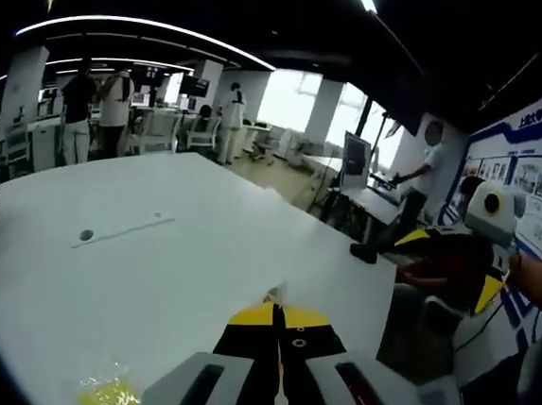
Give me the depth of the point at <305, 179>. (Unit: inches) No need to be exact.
Roughly 167 in.
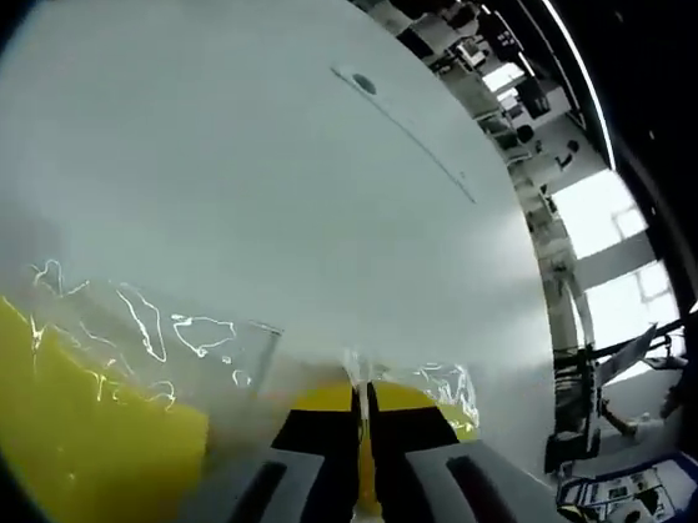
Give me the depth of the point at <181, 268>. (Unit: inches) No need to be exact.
Roughly 4 in.
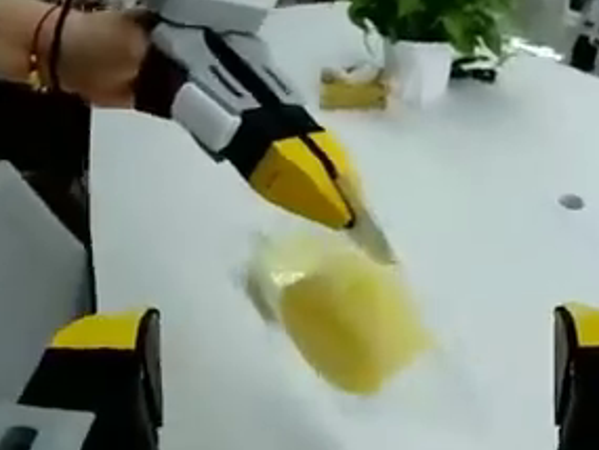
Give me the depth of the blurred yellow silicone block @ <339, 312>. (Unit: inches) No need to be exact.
Roughly 8 in.
